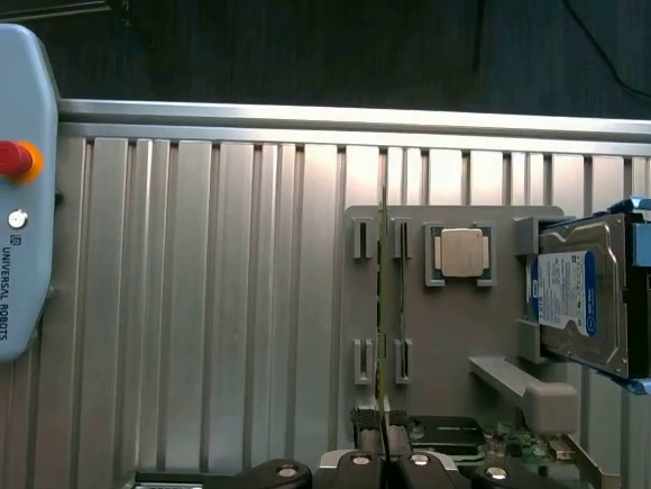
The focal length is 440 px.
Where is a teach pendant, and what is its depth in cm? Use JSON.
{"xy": [23, 186], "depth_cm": 37.7}
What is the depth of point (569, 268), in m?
0.329
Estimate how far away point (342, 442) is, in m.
0.407
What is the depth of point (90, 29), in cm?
126.2
